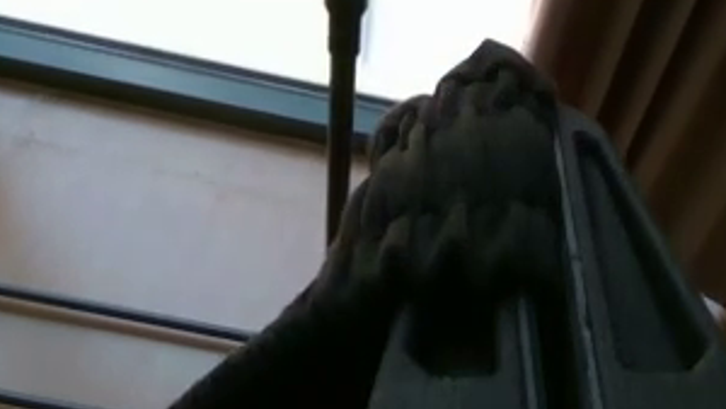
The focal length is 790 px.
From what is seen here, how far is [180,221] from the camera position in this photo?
1.519 m

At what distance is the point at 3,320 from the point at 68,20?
2.208ft

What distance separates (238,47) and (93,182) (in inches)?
15.79

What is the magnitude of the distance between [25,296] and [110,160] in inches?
12.53

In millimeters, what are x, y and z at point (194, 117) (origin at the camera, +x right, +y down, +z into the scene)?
(-340, -181, 1672)

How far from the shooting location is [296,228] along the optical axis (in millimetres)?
1536

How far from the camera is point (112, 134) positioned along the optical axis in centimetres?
162.8

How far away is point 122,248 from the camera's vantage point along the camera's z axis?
147.5 cm

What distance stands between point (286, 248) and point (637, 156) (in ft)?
2.222

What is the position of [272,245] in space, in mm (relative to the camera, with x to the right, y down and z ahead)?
(-163, 75, 1507)

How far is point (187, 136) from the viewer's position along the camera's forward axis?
1.642 metres

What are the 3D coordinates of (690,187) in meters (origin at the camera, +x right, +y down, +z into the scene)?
(0.515, -0.026, 1.186)

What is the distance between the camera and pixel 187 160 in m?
1.607

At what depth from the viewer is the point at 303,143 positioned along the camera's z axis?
1.663 m

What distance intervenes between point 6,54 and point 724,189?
4.545ft

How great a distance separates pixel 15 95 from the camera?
1.664 meters

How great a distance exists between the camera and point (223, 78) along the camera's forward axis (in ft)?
5.528
